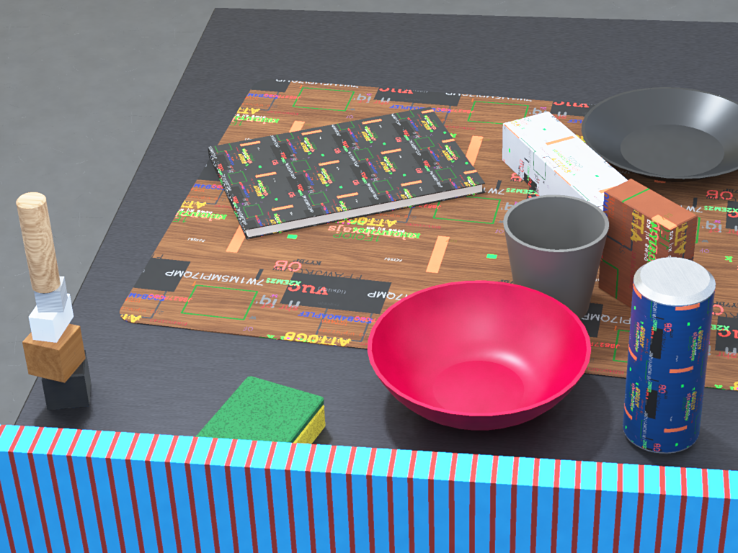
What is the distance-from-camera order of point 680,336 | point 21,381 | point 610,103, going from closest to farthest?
point 680,336, point 610,103, point 21,381

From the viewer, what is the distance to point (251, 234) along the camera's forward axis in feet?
4.44

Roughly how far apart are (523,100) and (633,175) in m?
0.17

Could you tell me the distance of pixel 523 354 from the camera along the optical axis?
1199mm

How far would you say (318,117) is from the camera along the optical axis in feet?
4.99

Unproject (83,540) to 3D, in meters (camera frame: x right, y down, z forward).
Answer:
(-0.149, 0.138, 0.845)

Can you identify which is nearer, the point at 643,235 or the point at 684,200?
the point at 643,235

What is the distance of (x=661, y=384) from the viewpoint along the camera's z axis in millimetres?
1079

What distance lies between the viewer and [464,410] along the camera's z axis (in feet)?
3.79

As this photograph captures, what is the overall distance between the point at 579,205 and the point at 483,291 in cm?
10.5

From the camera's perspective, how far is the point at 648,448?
111.3cm

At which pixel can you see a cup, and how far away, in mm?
(556, 232), 1263 mm

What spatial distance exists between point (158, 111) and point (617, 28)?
1429 millimetres

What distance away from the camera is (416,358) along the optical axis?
1195 mm

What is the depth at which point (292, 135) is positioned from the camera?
1475 mm

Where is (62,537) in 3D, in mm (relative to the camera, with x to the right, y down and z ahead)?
(-160, 137, 845)

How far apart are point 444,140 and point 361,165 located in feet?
0.28

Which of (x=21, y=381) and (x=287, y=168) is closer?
(x=287, y=168)
